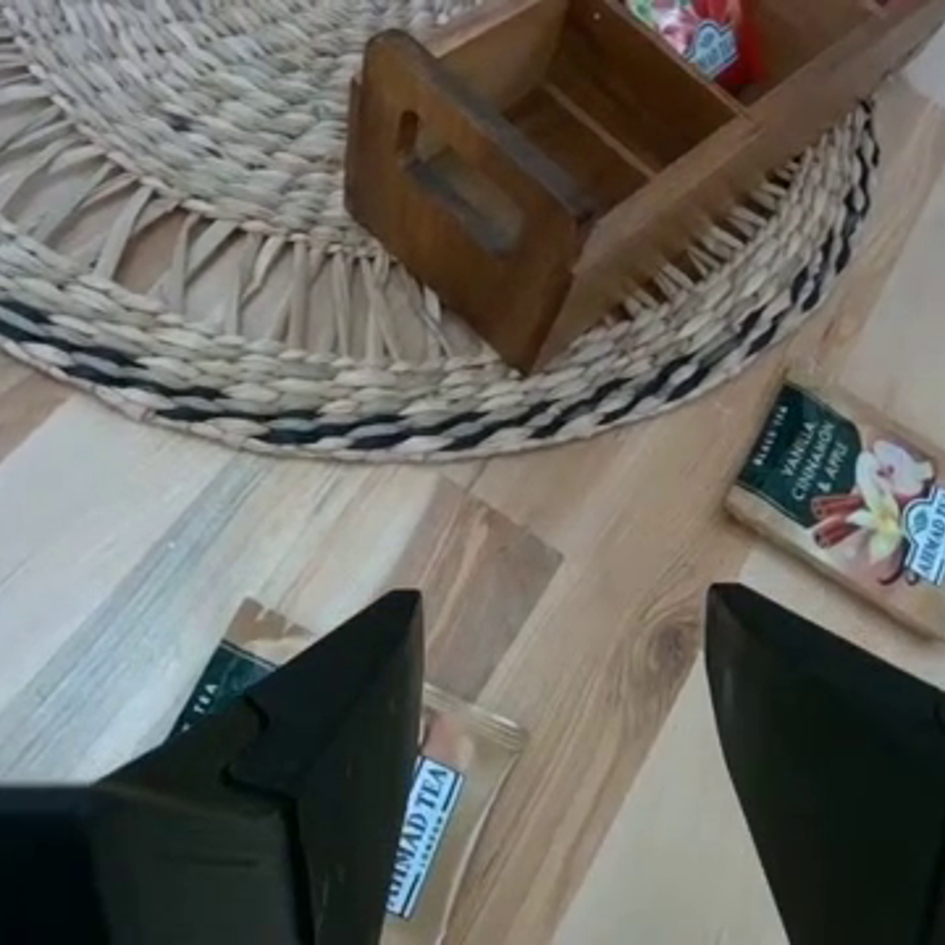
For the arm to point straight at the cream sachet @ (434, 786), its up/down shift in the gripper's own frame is 8 centimetres down.
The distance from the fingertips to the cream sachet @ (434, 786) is 10 centimetres.
